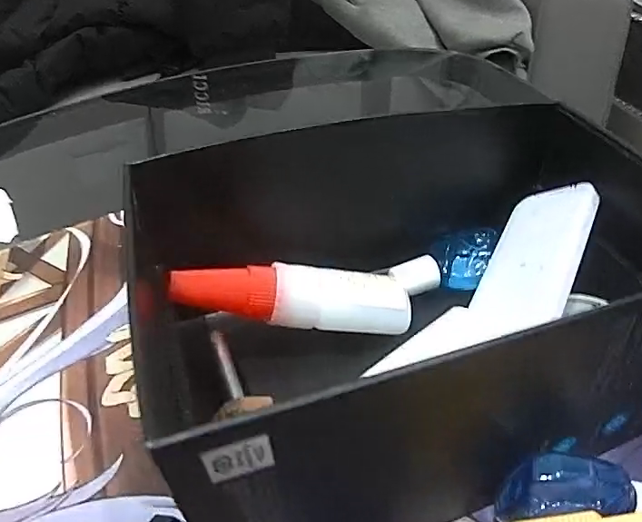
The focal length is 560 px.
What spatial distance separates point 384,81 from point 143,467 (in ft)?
1.29

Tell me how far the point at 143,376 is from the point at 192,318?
118mm

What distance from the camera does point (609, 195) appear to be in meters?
0.20

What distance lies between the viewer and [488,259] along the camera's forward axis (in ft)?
0.72

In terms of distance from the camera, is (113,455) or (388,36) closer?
(113,455)

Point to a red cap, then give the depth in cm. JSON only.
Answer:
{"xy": [232, 290], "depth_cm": 18.4}

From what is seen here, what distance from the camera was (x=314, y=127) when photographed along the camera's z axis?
0.19m

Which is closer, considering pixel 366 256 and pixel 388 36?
pixel 366 256

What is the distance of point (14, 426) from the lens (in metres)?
0.19

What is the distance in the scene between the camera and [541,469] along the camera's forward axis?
0.410ft

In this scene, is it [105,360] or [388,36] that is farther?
[388,36]

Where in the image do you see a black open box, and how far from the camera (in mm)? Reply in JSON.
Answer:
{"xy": [437, 427], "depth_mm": 113}

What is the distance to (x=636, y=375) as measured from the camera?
5.25 inches

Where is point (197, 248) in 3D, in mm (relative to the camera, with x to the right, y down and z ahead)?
(-46, -6, 204)

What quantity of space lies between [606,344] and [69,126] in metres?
0.46

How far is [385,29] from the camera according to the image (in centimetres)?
78.5

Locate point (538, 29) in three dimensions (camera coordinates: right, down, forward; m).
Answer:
(0.327, -0.388, 0.801)

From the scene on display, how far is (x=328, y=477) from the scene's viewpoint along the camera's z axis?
11.0 cm

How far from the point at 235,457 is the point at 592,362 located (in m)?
0.09
